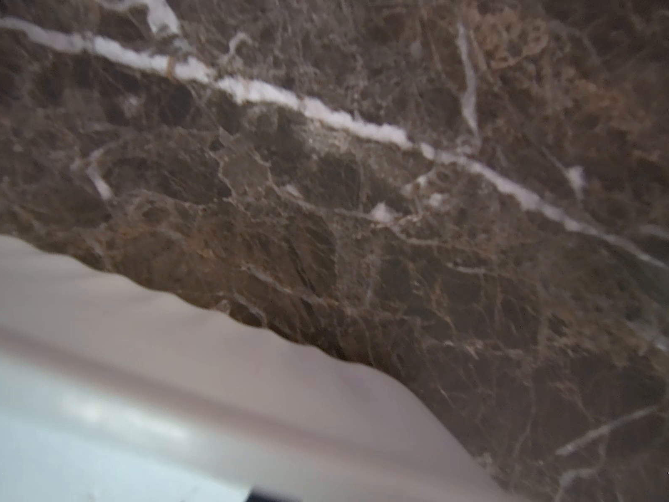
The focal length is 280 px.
Prompt: Estimate, in the real 3D scene, the distance from pixel (225, 172) to pixel (614, 260). A rough figure will do. Don't use digits.
Response: Fourteen centimetres

Prompt: Estimate, in the real 3D scene, the distance from pixel (584, 111) to pixel (234, 122). A rough figure will do. Don't use digits.
Response: Twelve centimetres

Prompt: Estimate, in the real 3D scene, the distance from pixel (545, 329) to pixel (21, 180). A rough figure will do. Don't use digits.
Response: Nineteen centimetres

